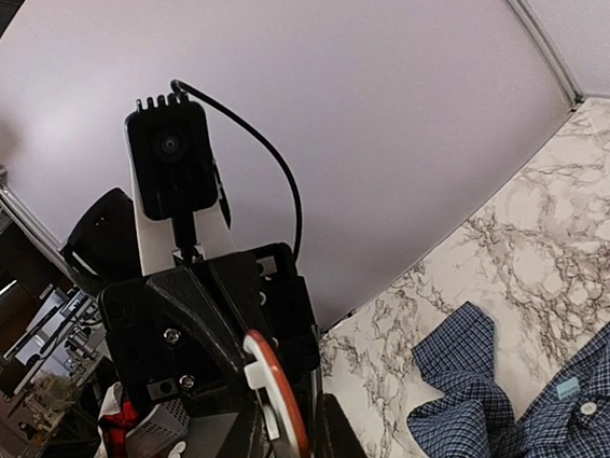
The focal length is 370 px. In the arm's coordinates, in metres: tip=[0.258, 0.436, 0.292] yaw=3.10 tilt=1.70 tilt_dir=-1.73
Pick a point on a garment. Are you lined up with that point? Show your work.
Garment: at (572, 440)
Spot straight below the gripper: (284, 415)
Offset right in the picture ≈ 0.071 m
Offset up in the picture ≈ 0.044 m (measured in the arm's xy plane; from this camera angle, the point appears below the landing spot)
Picture right, in the arm's axes = (cos(yaw), sin(yaw)) = (cos(3.10), sin(3.10)) = (-0.999, 0.042)
Picture up, in the arm's axes = (-sin(yaw), cos(yaw)) = (-0.042, -0.999)
Move = offset right · picture right + offset up · picture up = 0.071 · (-0.999, 0.042) + 0.044 · (-0.042, -0.999) = (-0.073, -0.041) m
Goal = tip + move = (0.258, 0.436) + (-0.073, -0.041) = (0.185, 0.395) m
Length of the move = √((-0.073)² + (-0.041)²) = 0.084 m
Lined up (within 0.02 m)? 0.084 ≥ 0.02, so no
